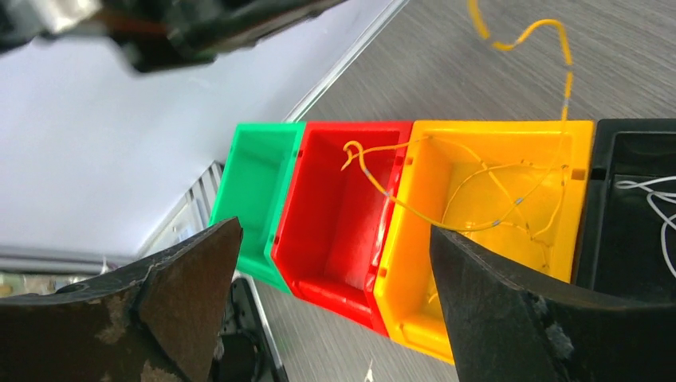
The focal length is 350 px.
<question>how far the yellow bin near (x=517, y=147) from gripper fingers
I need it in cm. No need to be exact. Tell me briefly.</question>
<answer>Looks like 17 centimeters.</answer>
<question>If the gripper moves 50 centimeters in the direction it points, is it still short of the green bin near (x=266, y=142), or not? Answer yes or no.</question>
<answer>no</answer>
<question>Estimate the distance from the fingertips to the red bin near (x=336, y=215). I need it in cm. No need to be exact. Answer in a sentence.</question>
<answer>I estimate 24 centimeters.</answer>
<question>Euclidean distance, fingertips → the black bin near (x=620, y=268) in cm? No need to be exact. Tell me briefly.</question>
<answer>22 centimeters, roughly.</answer>
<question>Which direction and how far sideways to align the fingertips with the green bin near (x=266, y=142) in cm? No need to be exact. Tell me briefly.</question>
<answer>9 centimeters to the left.</answer>
